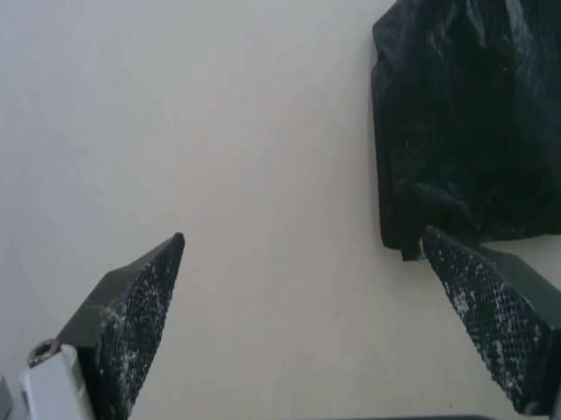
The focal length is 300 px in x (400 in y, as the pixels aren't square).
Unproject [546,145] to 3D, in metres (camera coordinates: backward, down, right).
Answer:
(-0.433, -0.071, 0.392)

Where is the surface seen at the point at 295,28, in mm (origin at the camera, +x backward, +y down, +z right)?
(-459, -211, 23)

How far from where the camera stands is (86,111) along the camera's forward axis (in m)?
0.498

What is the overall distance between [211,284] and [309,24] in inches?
14.44

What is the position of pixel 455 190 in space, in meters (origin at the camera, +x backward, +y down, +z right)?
(-0.457, -0.023, 0.272)

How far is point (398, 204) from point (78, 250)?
560 mm

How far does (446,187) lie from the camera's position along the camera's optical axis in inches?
17.99

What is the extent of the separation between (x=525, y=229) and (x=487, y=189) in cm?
8.8

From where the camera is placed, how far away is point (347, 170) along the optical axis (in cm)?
48.9

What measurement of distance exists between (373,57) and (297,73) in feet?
0.397

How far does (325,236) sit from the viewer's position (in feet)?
1.666

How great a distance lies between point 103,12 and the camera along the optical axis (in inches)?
18.64

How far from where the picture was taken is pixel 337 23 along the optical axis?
0.456 m

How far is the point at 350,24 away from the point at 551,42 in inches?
11.19

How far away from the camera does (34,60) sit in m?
0.488

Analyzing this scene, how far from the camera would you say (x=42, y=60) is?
488 mm

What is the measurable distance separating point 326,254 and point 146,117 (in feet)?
1.153

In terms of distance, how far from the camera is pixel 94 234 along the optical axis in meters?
0.528
